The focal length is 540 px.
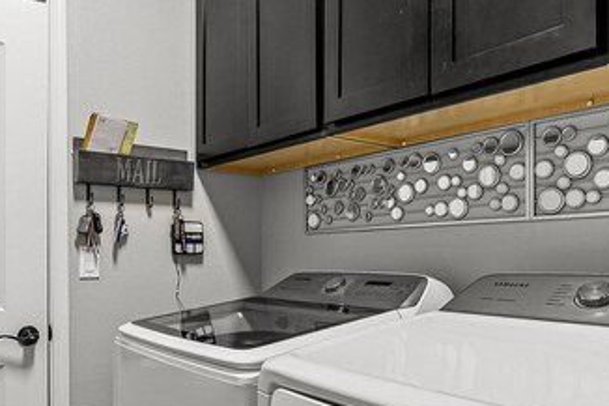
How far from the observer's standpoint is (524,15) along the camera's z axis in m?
1.20

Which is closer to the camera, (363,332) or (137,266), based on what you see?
(363,332)

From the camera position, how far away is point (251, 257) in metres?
2.44

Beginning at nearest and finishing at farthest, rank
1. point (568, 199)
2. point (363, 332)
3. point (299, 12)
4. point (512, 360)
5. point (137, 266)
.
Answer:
point (512, 360), point (363, 332), point (568, 199), point (299, 12), point (137, 266)

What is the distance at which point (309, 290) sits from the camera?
179cm

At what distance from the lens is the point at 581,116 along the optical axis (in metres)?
1.43

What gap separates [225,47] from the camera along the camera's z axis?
2135 millimetres

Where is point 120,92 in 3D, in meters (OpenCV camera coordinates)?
(-0.72, -0.42, 2.12)

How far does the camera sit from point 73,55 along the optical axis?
2.01 metres

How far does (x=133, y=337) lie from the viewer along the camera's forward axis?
1.35 m

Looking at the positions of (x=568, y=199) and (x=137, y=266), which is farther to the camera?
(x=137, y=266)

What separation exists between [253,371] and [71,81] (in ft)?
4.84

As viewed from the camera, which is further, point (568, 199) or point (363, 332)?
point (568, 199)

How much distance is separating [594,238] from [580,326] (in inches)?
13.9

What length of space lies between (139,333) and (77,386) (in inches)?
30.7

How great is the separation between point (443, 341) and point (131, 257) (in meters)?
1.41

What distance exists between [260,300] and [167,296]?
1.76ft

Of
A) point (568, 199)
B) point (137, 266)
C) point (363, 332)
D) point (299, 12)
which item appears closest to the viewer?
point (363, 332)

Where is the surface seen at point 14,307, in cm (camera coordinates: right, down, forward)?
(-101, 37, 178)

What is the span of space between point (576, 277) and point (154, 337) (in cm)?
100

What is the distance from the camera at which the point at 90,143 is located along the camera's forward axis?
198 centimetres

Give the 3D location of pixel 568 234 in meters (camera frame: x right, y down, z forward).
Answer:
(0.67, 0.09, 1.42)

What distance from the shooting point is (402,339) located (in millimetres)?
1095
